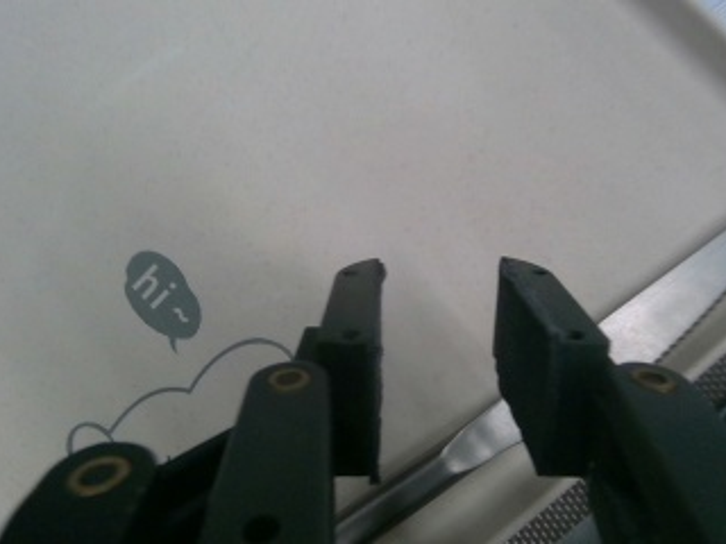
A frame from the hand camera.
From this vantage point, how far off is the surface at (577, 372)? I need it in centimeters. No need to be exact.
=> 7 cm
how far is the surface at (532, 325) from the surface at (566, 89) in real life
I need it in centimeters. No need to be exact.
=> 11 cm
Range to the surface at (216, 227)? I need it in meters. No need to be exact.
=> 0.16 m
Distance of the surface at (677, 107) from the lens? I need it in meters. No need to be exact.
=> 0.15 m
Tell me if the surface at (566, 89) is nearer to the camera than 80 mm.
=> no
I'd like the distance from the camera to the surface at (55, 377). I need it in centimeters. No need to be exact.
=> 16 cm
